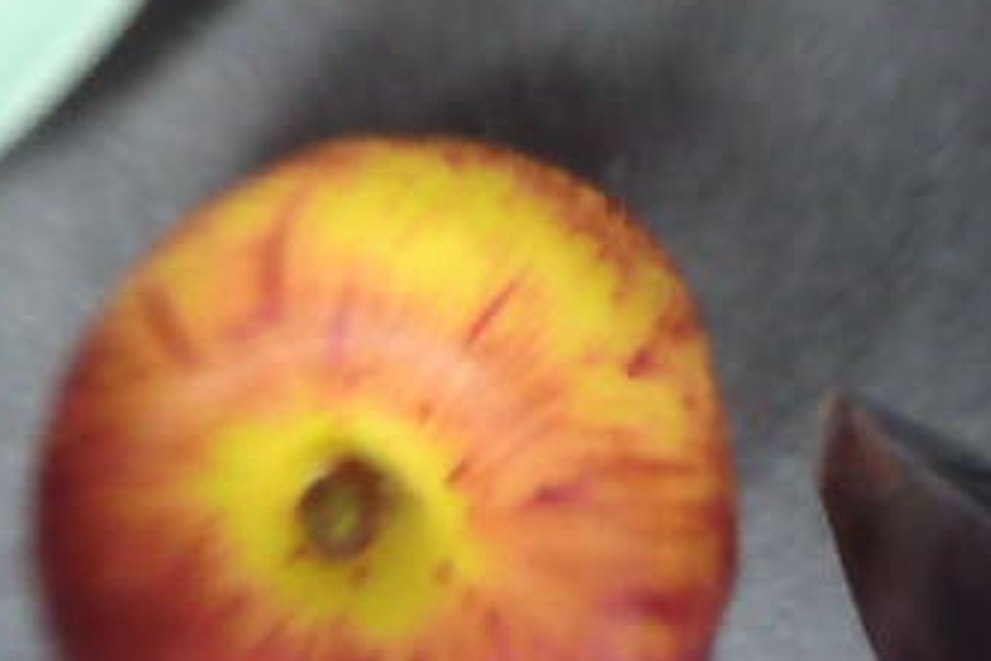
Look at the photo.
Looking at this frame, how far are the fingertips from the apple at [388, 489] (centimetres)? 1.6 cm.
